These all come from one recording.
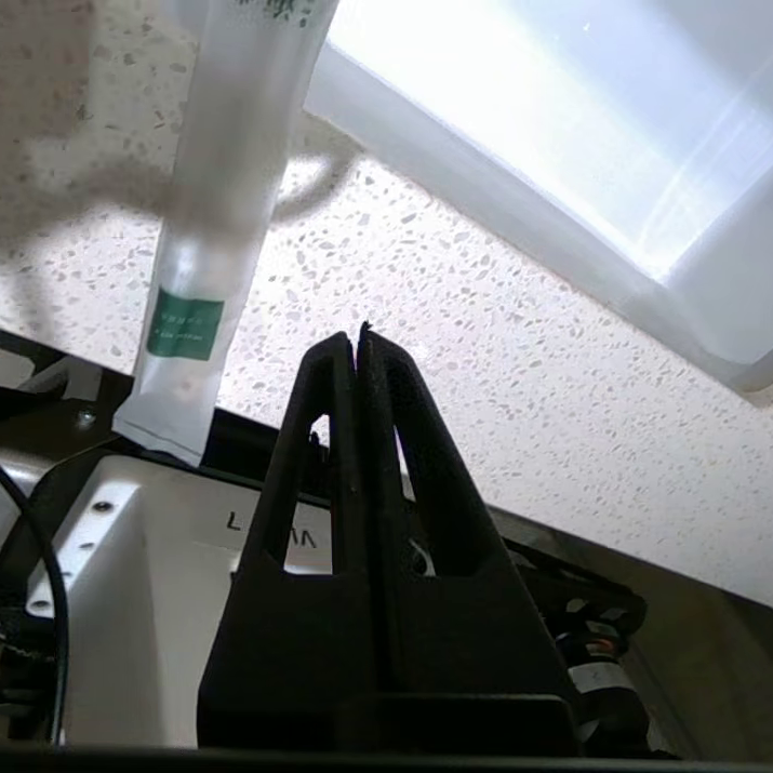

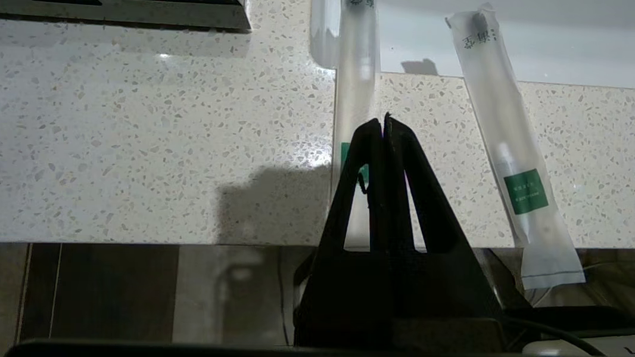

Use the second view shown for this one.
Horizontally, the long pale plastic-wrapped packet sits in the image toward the right.
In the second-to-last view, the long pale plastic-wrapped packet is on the left.
